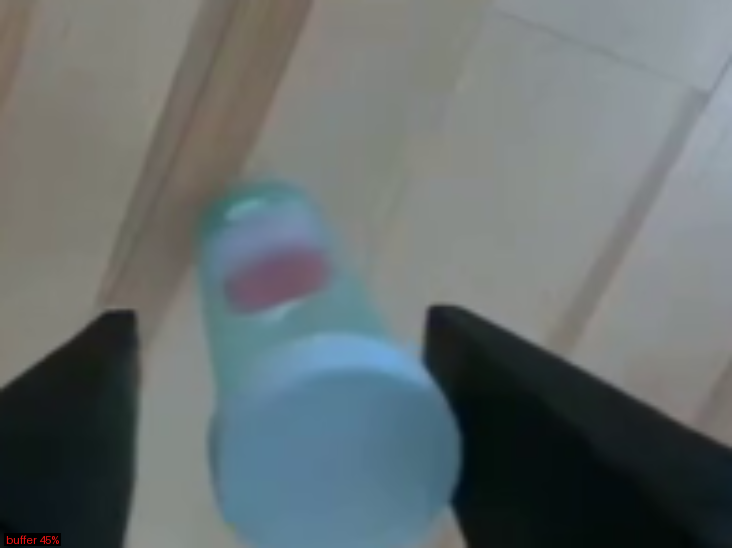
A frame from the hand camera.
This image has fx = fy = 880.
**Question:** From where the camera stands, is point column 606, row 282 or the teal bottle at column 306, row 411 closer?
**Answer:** the teal bottle at column 306, row 411

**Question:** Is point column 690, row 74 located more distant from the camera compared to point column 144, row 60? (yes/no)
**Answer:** yes

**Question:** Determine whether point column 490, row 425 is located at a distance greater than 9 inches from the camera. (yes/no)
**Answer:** no

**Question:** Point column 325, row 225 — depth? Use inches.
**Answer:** 5.7 inches

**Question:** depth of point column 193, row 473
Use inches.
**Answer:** 6.5 inches

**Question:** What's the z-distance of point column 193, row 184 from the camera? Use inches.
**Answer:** 5.6 inches

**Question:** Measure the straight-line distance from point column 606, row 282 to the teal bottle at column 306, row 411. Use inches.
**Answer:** 3.7 inches

